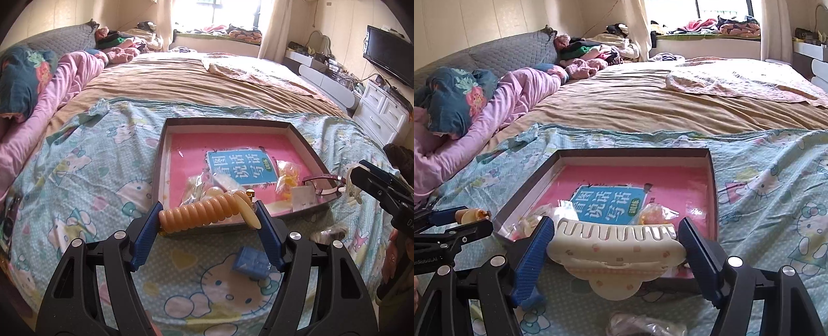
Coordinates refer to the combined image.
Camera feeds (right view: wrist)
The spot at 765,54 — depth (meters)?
I'd say 1.719 m.
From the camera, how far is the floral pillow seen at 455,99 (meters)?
Somewhere near 0.470 m.
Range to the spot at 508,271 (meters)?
About 0.064 m.
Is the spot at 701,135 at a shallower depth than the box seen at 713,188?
Nope.
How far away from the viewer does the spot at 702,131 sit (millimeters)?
441 mm, roughly.
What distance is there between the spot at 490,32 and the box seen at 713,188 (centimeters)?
approx 215.1 cm
